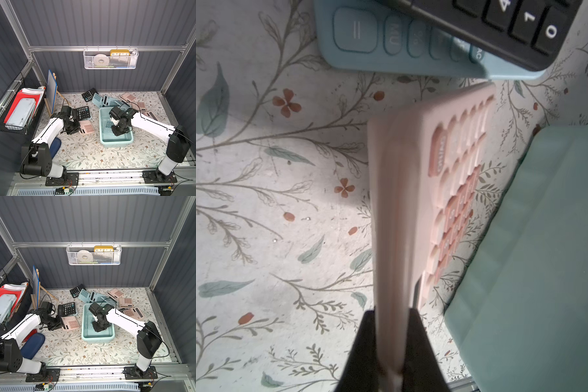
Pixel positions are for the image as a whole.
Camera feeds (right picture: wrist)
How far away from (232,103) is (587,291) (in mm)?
255

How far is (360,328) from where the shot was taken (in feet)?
0.269

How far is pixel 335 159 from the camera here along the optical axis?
0.150 meters

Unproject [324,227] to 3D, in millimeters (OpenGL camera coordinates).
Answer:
(-51, -22, -165)

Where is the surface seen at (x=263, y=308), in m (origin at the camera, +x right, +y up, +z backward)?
(-0.099, -0.081, -0.167)

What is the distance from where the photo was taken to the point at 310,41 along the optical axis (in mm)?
120

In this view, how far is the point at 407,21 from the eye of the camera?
0.121 meters

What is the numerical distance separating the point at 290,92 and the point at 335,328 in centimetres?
19.2

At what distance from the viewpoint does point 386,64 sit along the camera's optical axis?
0.413 ft

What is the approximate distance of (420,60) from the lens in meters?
0.131

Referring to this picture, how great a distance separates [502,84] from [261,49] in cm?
17.9

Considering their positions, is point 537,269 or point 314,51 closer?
point 314,51

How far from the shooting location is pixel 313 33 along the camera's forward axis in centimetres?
12.0

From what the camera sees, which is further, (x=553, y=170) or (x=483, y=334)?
(x=483, y=334)

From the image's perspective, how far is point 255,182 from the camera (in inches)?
5.25

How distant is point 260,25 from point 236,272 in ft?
0.462

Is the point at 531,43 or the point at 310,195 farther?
the point at 310,195
